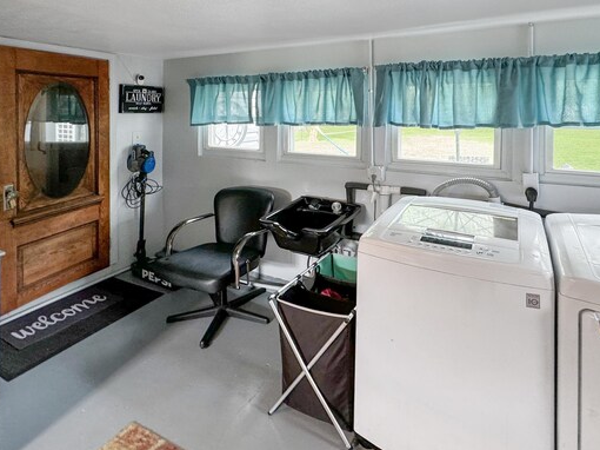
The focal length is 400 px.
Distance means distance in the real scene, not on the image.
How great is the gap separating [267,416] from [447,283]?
121 cm

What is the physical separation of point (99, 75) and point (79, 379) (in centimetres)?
235

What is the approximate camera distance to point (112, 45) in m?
3.03

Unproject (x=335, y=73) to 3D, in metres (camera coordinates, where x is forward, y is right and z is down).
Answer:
(2.75, 0.26, -1.08)

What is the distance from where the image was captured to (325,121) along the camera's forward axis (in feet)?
9.40

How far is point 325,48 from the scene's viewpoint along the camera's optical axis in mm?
2869

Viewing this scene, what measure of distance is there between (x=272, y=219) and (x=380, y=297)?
1241mm

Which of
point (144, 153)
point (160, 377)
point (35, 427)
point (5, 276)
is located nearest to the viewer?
point (35, 427)

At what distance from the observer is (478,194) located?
8.05 ft

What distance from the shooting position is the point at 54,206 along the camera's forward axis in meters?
3.22

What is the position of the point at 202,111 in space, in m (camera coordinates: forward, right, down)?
(3.47, -0.83, -0.99)

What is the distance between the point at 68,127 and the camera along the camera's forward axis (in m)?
3.24

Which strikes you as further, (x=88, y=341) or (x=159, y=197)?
(x=159, y=197)

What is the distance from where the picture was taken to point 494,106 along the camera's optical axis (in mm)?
2235

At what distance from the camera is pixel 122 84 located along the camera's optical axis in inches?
139

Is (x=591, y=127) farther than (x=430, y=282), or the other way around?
(x=591, y=127)

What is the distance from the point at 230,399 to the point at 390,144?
6.21 feet

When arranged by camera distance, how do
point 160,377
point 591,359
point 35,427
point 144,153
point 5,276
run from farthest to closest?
point 144,153 > point 5,276 > point 160,377 > point 35,427 > point 591,359

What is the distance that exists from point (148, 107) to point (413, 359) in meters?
3.27

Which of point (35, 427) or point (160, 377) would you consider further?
point (160, 377)

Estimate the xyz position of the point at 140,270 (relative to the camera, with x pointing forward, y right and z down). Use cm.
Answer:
(368, -141, 40)

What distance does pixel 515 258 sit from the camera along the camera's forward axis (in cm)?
136

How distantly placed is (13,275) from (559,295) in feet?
11.0
